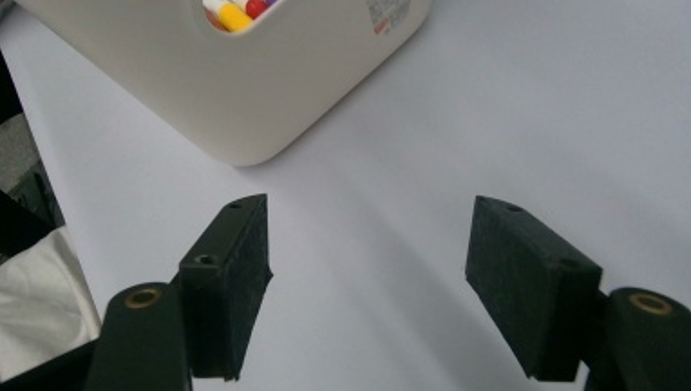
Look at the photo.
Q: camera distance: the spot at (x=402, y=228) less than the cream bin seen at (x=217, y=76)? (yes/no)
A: no
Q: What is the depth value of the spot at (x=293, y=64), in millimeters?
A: around 183 millimeters
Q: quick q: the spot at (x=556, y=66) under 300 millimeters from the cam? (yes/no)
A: yes
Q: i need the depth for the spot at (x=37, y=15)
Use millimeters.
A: around 122 millimeters
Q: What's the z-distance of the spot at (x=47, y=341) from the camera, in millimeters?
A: around 307 millimeters
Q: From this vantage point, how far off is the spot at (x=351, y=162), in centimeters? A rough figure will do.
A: around 22 centimeters
